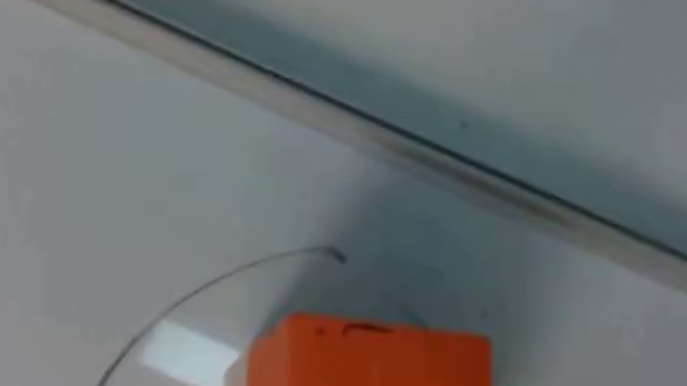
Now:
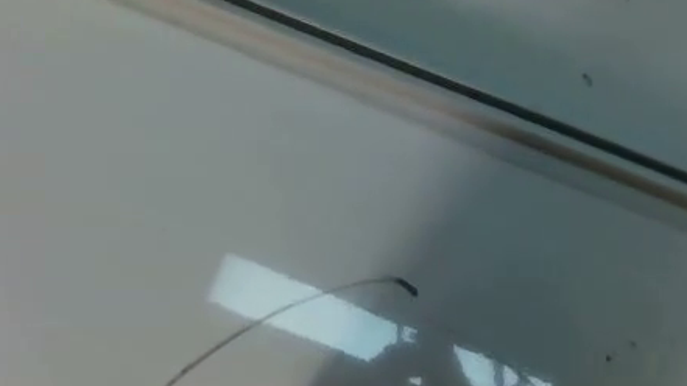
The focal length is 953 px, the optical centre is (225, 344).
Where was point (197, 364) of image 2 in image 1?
[182, 304]
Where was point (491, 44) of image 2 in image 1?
[397, 91]
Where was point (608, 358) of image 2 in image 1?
[481, 313]
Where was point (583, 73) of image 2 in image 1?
[461, 115]
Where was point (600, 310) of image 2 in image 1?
[475, 279]
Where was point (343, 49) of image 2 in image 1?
[292, 87]
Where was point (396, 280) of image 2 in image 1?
[329, 250]
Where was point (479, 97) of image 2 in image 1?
[388, 126]
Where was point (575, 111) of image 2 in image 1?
[456, 140]
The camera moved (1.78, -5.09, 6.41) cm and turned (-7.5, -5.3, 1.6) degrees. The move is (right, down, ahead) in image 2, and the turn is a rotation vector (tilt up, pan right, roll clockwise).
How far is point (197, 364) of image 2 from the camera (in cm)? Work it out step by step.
Match in image 1: (182, 304)
Lens distortion: small
With the camera's turn undone = (182, 304) rotated by (7.5, 5.3, -1.6) degrees = (267, 178)
Parallax in y = 178 - 364 = -186 px
Pixels from centre = 178 - 344 = -166 px
Depth = (focal length * move down - pixels from centre * move ahead) / parallax = (953 * (-5.09) - (-166) * 6.41) / (-186) = (-4850.77 - (-1064.06)) / (-186) = -3786.71 / (-186) = 20.4 cm
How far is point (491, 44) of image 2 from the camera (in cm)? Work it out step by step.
Match in image 1: (397, 91)
Lens distortion: small
With the camera's turn undone = (397, 91) rotated by (7.5, 5.3, -1.6) degrees = (491, -62)
Parallax in y = -62 - 44 = -106 px
Pixels from centre = -62 - 344 = -406 px
Depth = (focal length * move down - pixels from centre * move ahead) / parallax = (953 * (-5.09) - (-406) * 6.41) / (-106) = (-4850.77 - (-2602.46)) / (-106) = -2248.31 / (-106) = 21.2 cm
